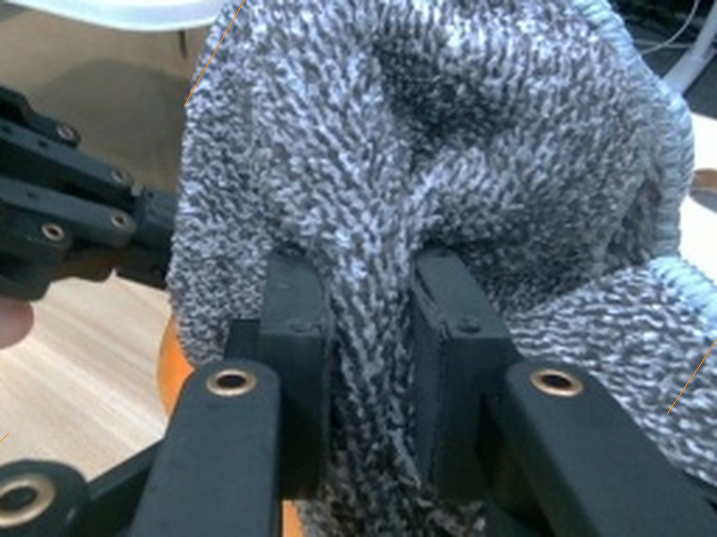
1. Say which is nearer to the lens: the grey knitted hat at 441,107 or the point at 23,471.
The point at 23,471
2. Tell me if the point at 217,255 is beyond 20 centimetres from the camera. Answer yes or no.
No
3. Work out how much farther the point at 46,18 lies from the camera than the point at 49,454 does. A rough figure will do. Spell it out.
Twenty-six centimetres
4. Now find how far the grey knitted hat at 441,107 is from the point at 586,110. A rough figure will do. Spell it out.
Two centimetres
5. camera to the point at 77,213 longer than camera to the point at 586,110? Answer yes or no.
Yes
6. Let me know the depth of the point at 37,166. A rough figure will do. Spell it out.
Sixteen centimetres
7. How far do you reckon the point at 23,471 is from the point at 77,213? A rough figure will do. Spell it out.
Ten centimetres
